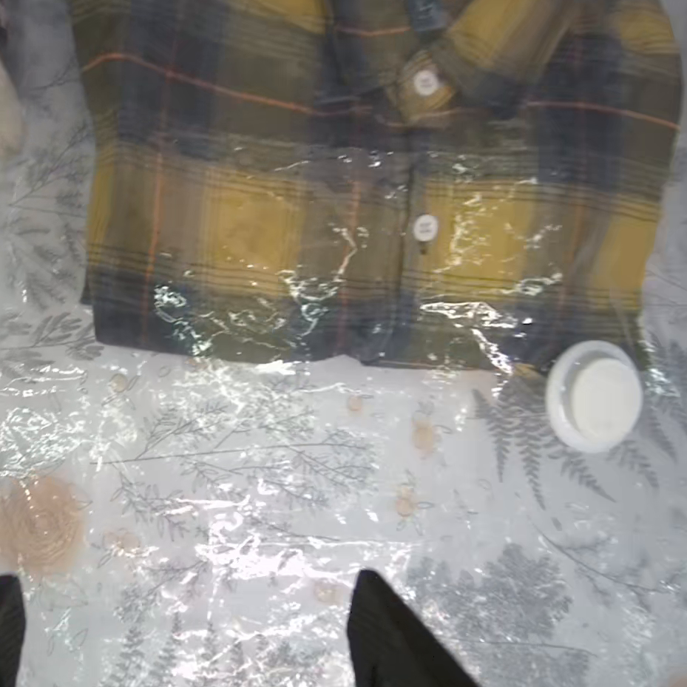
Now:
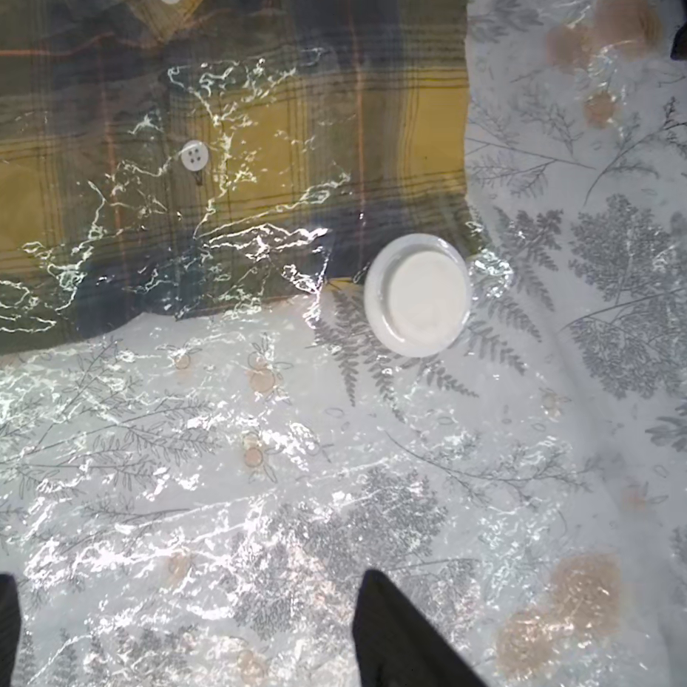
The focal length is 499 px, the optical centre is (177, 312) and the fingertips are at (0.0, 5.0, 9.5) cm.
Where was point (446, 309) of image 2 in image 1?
[620, 415]
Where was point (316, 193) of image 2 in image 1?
[530, 285]
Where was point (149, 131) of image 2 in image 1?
[398, 199]
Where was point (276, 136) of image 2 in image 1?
[504, 229]
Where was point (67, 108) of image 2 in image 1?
[328, 163]
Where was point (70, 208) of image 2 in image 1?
[323, 250]
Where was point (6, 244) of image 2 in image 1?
[266, 268]
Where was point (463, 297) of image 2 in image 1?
[637, 408]
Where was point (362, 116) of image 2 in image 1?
[578, 229]
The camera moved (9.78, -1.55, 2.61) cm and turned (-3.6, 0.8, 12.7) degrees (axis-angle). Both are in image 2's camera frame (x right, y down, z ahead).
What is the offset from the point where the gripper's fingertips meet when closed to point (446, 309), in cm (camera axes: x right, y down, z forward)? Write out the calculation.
Match in image 1: (620, 415)
Lens distortion: small
With the camera's turn undone = (620, 415) rotated by (3.6, -0.8, -12.7) degrees = (614, 285)
Shift in x = 614 - 446 = 168 px
Pixels from centre = 614 - 177 = 437 px
Depth = (focal length × move right - pixels from centre × move ahead) / shift = (499 × 9.78 - 437 × 2.61) / 168 = (4880.22 - 1140.57) / 168 = 3739.65 / 168 = 22.3 cm
Right of the camera = (x - centre x) × depth / focal length = (446 - 177) × 22.3 / 499 = 12.0 cm
Down from the camera = (y - centre y) × depth / focal length = (309 - 312) × 22.3 / 499 = -0.1 cm
Offset = (right, down, depth) - fingertips = (12.0, -0.1, 22.3) - (0.0, 5.0, 9.5) = (12.0, -5.1, 12.8) cm
Between the fingers? no
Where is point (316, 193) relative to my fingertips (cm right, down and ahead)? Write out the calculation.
Match in image 1: (530, 285)
Lens distortion: small
With the camera's turn undone = (530, 285) rotated by (3.6, -0.8, -12.7) degrees = (505, 178)
Shift in x = 505 - 316 = 189 px
Pixels from centre = 505 - 177 = 328 px
Depth = (focal length × move right - pixels from centre × move ahead) / shift = (499 × 9.78 - 328 × 2.61) / 189 = (4880.22 - 856.08) / 189 = 4024.14 / 189 = 21.3 cm
Right of the camera ≈ 6.0 cm
Down from the camera ≈ -4.8 cm
Offset = (right, down, depth) - fingertips = (6.0, -4.8, 21.3) - (0.0, 5.0, 9.5) = (6.0, -9.8, 11.8) cm
Between the fingers? no
